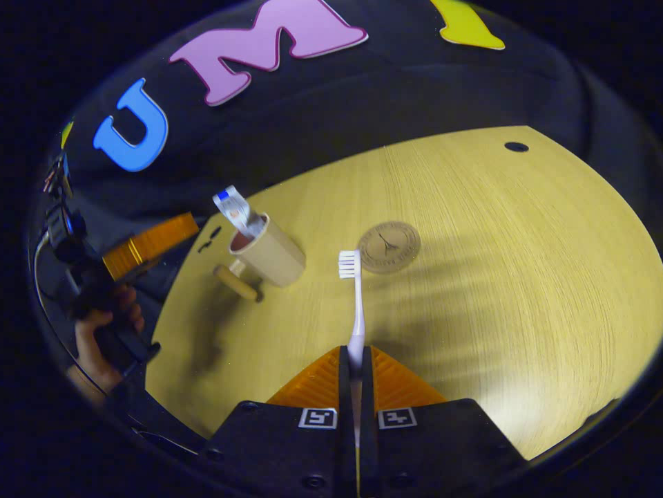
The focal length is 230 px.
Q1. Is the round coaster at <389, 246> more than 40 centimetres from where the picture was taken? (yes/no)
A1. No

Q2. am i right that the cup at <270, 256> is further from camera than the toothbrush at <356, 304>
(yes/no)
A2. Yes

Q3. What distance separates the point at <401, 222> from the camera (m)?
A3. 0.312 metres

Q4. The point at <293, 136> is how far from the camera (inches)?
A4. 17.5 inches

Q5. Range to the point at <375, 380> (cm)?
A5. 8.9 centimetres

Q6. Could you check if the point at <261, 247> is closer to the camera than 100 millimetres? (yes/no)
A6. No

